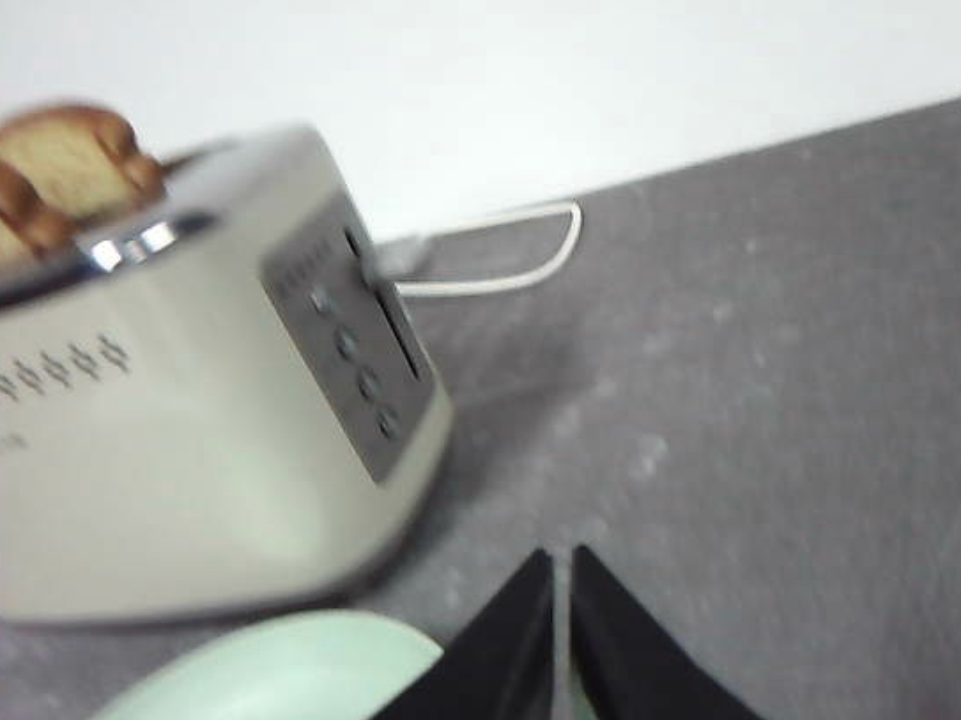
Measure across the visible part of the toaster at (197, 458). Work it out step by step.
True span ≈ 17.2 cm
Edge pixels: (85, 230), (269, 604)
Span in pixels = √((269 − 85)² + (604 − 230)²) = 417 px
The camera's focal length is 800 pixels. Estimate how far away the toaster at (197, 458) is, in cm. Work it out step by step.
Depth = focal length × true span ÷ span in pixels = 800 × 17.2 ÷ 417 = 33.0 cm
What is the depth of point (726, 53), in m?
0.67
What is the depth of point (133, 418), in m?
0.30
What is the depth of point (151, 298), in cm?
27.8
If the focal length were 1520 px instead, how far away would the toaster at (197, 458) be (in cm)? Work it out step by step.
Depth = focal length × true span ÷ span in pixels = 1520 × 17.2 ÷ 417 = 62.7 cm
